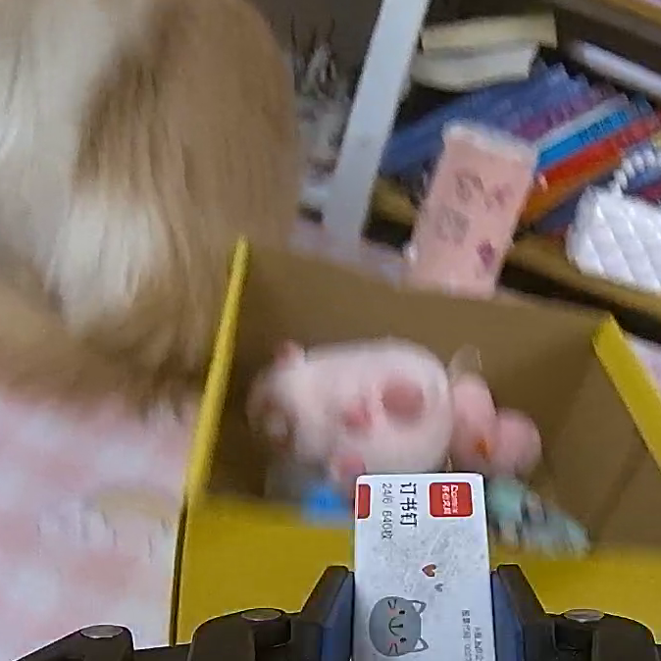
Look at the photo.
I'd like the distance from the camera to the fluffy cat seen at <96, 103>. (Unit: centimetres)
It's about 36.3 centimetres away.
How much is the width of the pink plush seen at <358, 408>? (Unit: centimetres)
Looks like 7.3 centimetres.
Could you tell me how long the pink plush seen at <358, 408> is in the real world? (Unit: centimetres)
I'd say 10.7 centimetres.
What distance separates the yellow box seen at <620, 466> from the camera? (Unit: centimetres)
It's 42.8 centimetres away.
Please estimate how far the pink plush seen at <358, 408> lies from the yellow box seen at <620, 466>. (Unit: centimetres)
My estimate is 16.6 centimetres.
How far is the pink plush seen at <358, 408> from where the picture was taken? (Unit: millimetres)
Close to 367 millimetres.
